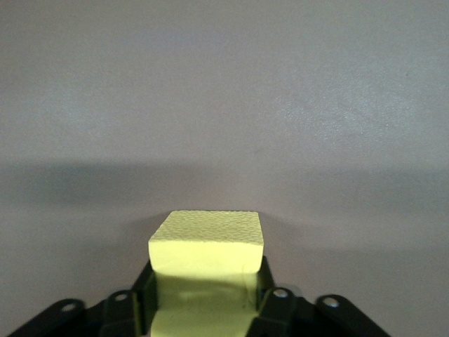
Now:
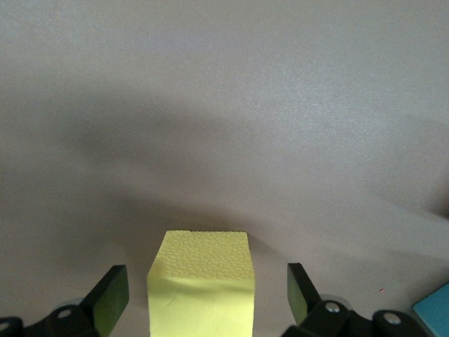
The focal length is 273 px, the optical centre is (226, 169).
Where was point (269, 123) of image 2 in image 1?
out of view
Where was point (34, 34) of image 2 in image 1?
[433, 105]
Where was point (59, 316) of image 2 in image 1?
on the gripper
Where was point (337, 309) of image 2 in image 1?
on the gripper
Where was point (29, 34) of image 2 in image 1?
[428, 106]
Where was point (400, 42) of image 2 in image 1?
out of view
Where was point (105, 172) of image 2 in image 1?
out of view
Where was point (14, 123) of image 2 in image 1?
[422, 192]
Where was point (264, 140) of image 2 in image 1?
out of view
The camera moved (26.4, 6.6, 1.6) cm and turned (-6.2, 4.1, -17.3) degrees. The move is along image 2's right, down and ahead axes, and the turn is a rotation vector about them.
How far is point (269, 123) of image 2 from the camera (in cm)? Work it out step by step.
Same point in image 1: out of view, so can't triangulate
Estimated depth ≈ 18.9 cm
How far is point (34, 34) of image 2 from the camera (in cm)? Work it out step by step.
Same point in image 1: (433, 105)
Lens distortion: small
With the camera's turn undone = (433, 105) rotated by (6.2, -4.1, 17.3) degrees = (421, 138)
Shift in x = 421 - 34 = 387 px
Pixels from centre = 421 - 226 = 195 px
Depth = (focal length × move right - pixels from centre × move ahead) / shift = (273 × 26.4 - 195 × 1.6) / 387 = (7207.2 - 312) / 387 = 6895.2 / 387 = 17.8 cm
